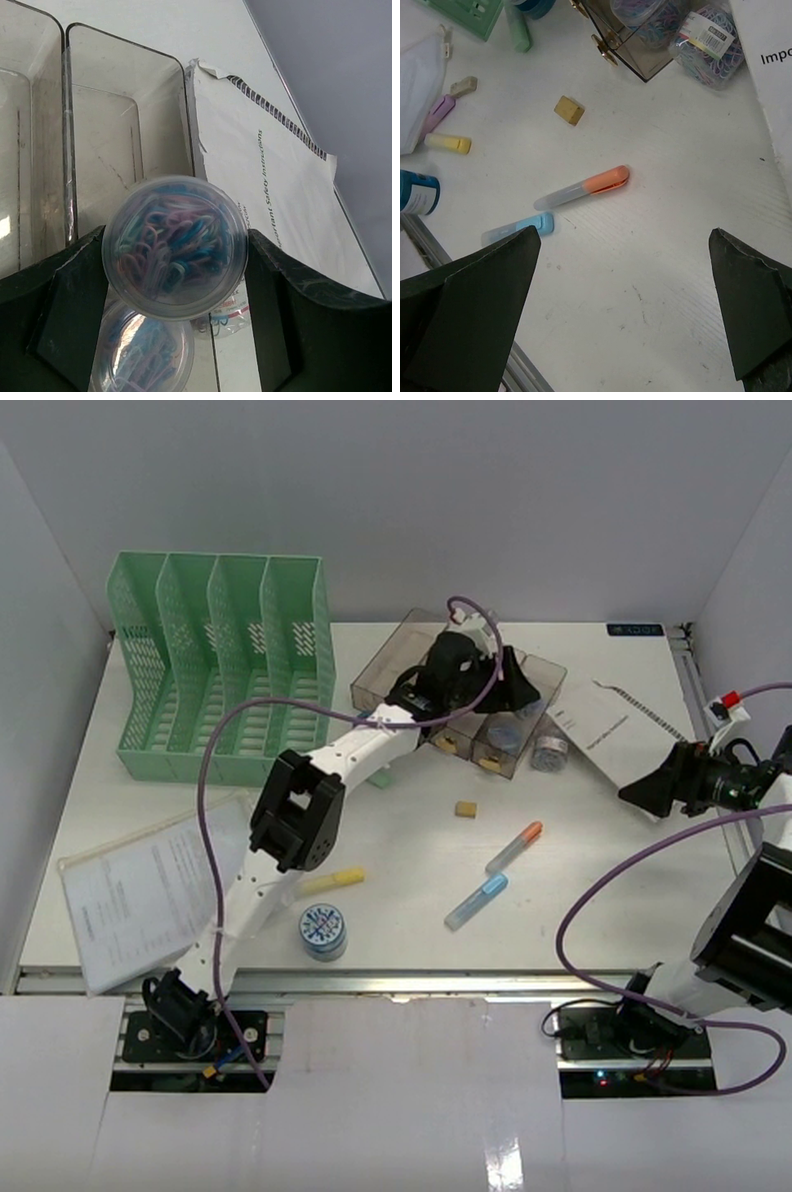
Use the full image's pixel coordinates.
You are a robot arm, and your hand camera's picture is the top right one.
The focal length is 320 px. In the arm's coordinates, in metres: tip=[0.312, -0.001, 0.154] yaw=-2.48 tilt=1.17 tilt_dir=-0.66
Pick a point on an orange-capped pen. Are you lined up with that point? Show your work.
Orange-capped pen: at (584, 186)
Going straight down, the gripper lands at: (712, 252)
Gap right in the image ≈ -0.123 m
Gap up in the image ≈ 0.067 m
Image right, in the arm's axes = (cos(yaw), sin(yaw)) = (cos(-2.48), sin(-2.48)) = (-0.789, -0.614)
Image up, in the arm's axes = (-sin(yaw), cos(yaw)) = (0.614, -0.789)
Move = gap right × image right + gap up × image up = -0.123 × (-0.789, -0.614) + 0.067 × (0.614, -0.789) = (0.138, 0.023) m
New position = tip + move = (0.312, -0.001) + (0.138, 0.023) = (0.450, 0.022) m
Length of the move = √(0.138² + 0.023²) = 0.140 m
Lined up (within 0.02 m)? 0.140 ≥ 0.02, so no
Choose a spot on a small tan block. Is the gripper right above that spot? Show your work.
Small tan block: at (569, 109)
Going straight down, the gripper lands at: (712, 252)
Gap right in the image ≈ -0.153 m
Gap up in the image ≈ 0.163 m
Image right, in the arm's axes = (cos(yaw), sin(yaw)) = (cos(-2.48), sin(-2.48)) = (-0.789, -0.614)
Image up, in the arm's axes = (-sin(yaw), cos(yaw)) = (0.614, -0.789)
Move = gap right × image right + gap up × image up = -0.153 × (-0.789, -0.614) + 0.163 × (0.614, -0.789) = (0.221, -0.035) m
New position = tip + move = (0.312, -0.001) + (0.221, -0.035) = (0.533, -0.036) m
Length of the move = √(0.221² + (-0.035)²) = 0.224 m
Lined up (within 0.02 m)? 0.224 ≥ 0.02, so no
